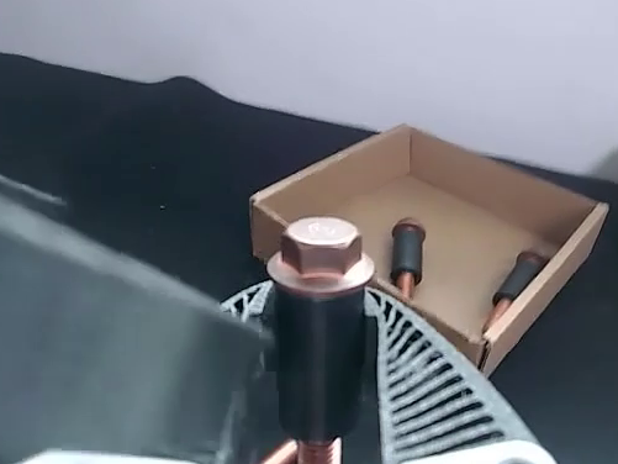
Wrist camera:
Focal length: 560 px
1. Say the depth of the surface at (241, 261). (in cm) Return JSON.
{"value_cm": 37.7}
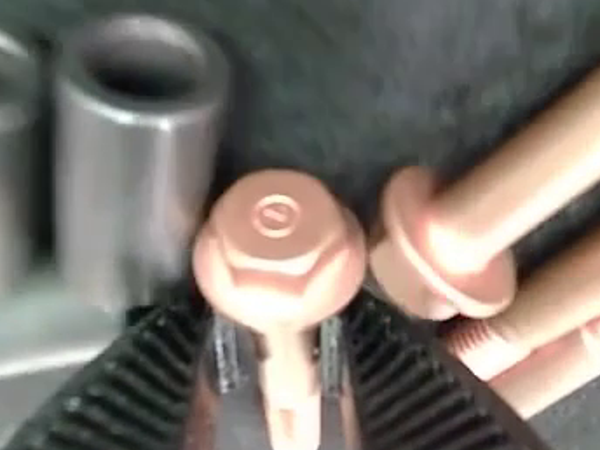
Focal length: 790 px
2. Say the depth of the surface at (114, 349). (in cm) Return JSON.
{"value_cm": 10.5}
